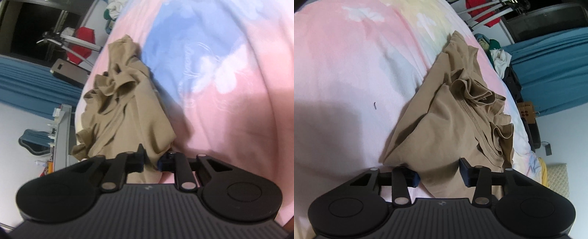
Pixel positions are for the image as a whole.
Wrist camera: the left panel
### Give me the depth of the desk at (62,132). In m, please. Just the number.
1.346

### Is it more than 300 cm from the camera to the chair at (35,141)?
no

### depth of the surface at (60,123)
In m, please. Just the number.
1.413

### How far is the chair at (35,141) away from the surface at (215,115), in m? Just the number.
2.076

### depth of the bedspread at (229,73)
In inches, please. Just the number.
4.5

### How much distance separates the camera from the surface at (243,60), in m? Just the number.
0.102

